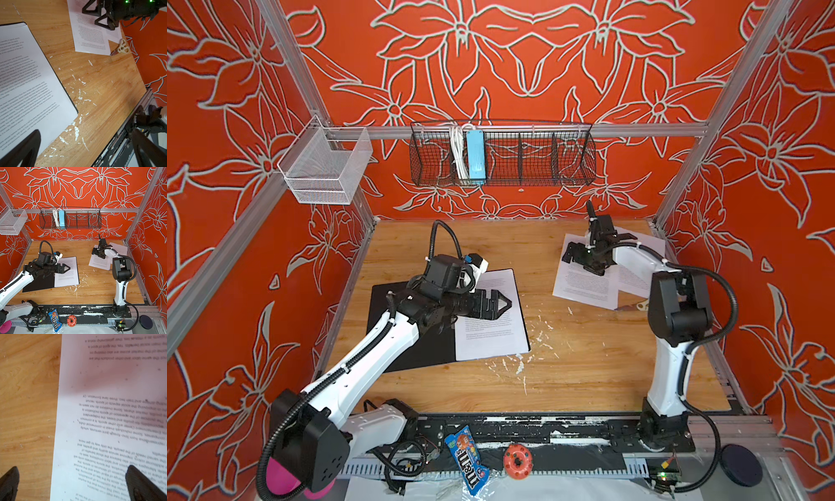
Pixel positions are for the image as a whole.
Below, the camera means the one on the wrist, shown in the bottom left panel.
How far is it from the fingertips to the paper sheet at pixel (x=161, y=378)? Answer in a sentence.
The distance from the fingertips to the paper sheet at pixel (x=161, y=378) is 12.1 cm.
